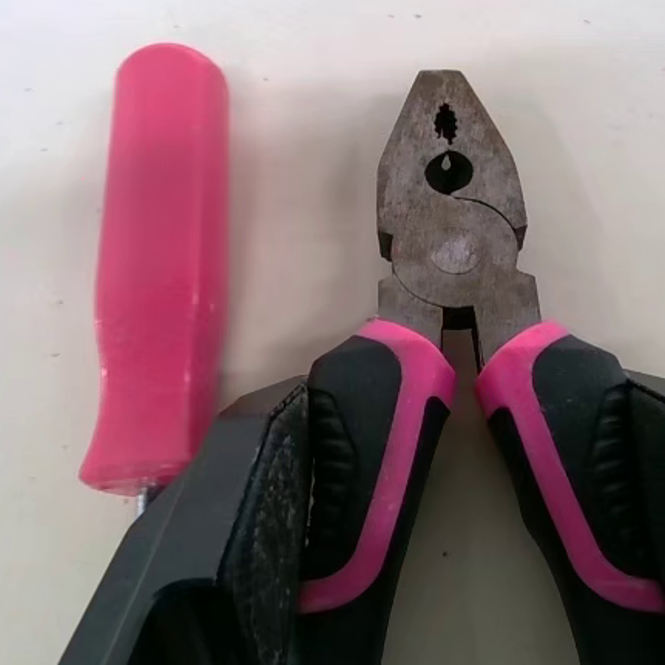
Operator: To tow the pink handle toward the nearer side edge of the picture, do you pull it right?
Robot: No
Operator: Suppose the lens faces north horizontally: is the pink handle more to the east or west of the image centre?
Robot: West
